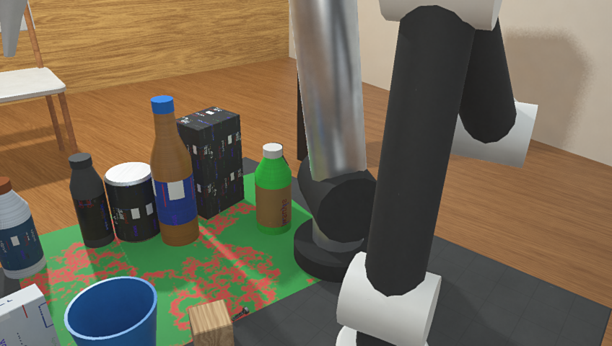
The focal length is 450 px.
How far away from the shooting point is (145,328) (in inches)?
18.21

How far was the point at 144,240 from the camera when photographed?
0.71 meters

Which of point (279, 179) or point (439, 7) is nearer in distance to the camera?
point (439, 7)

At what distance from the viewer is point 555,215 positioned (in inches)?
78.63

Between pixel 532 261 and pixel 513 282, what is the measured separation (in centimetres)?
121.7

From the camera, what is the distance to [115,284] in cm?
51.1

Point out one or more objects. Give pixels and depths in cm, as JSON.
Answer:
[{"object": "can", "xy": [132, 202], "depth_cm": 67.8}, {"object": "bottle", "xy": [273, 192], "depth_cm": 70.2}, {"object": "cube", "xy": [211, 324], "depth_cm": 51.4}]

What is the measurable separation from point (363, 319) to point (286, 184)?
0.999 feet

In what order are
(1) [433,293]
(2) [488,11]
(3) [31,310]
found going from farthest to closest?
(3) [31,310] > (1) [433,293] > (2) [488,11]

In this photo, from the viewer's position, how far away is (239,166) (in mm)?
800

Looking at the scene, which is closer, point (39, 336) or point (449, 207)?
point (39, 336)

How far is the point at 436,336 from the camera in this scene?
0.56 meters

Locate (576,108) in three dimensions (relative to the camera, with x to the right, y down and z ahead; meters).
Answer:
(1.490, -0.356, 2.498)

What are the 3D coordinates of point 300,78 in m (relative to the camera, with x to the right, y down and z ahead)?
(-0.007, -0.114, 0.545)

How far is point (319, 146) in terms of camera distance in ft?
1.88

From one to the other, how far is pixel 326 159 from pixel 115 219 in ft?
1.16

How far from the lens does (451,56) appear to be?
1.162 feet

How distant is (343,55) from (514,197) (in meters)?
1.88
